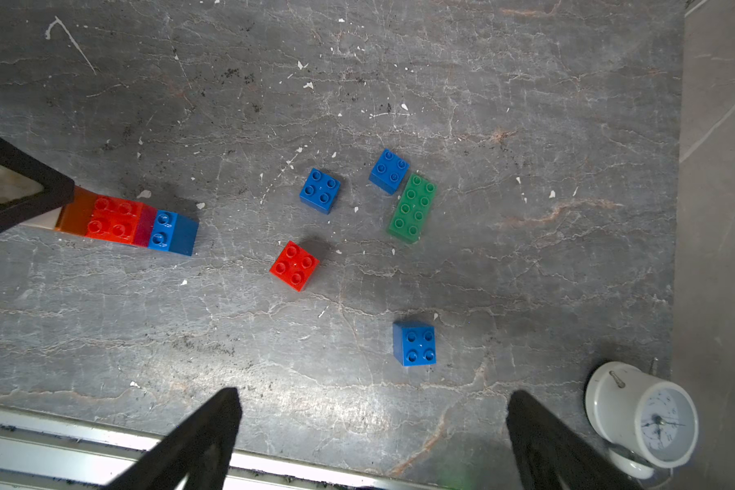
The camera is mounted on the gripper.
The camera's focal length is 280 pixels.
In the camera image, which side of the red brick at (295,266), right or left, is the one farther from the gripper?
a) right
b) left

b

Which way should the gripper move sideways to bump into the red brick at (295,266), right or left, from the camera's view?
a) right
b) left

b

